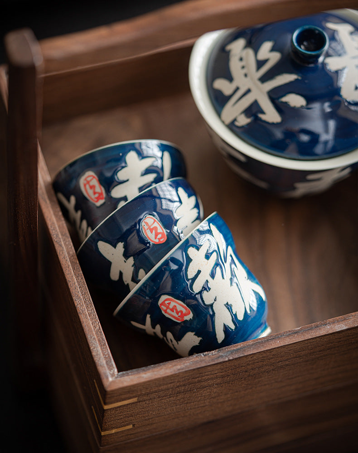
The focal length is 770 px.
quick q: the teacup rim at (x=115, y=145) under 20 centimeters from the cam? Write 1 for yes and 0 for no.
0
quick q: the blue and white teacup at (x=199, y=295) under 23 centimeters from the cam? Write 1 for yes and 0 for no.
0
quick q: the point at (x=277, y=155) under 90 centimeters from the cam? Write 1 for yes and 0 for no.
1
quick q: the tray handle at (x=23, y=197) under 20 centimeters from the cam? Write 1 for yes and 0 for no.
0
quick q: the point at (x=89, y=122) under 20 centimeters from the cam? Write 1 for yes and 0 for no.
0
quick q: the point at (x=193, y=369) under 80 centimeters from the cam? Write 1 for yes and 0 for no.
1
